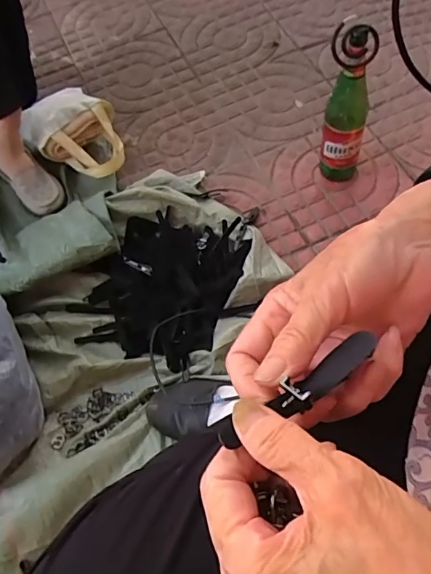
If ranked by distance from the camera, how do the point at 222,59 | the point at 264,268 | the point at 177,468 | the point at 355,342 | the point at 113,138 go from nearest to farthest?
the point at 355,342
the point at 177,468
the point at 264,268
the point at 113,138
the point at 222,59

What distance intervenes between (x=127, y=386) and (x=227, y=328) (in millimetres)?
181

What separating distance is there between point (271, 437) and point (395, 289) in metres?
0.112

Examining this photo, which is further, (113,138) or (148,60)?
(148,60)

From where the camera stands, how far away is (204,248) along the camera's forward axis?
0.824 meters

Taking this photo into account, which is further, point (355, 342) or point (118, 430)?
point (118, 430)

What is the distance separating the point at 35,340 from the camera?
29.87 inches

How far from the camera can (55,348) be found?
2.406ft

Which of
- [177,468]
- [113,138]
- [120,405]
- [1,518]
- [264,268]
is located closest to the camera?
[177,468]

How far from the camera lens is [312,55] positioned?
1079 mm

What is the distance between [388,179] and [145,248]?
1.576ft

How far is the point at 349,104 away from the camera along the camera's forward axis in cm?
75.8

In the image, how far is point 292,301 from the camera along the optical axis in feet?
0.890

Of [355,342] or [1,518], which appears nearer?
[355,342]

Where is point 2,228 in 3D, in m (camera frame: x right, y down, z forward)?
(-0.391, -0.107, 0.861)

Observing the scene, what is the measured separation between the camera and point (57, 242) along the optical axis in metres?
0.795

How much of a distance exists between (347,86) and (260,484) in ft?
2.287

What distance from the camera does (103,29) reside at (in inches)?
44.11

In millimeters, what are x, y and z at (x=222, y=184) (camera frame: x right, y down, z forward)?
(13, -203, 925)

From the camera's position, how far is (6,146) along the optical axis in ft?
2.826

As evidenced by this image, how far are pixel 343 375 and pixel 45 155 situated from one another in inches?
32.78

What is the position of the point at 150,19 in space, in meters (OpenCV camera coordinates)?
(-0.161, -0.661, 1.161)

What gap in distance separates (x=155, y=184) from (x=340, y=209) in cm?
35.0
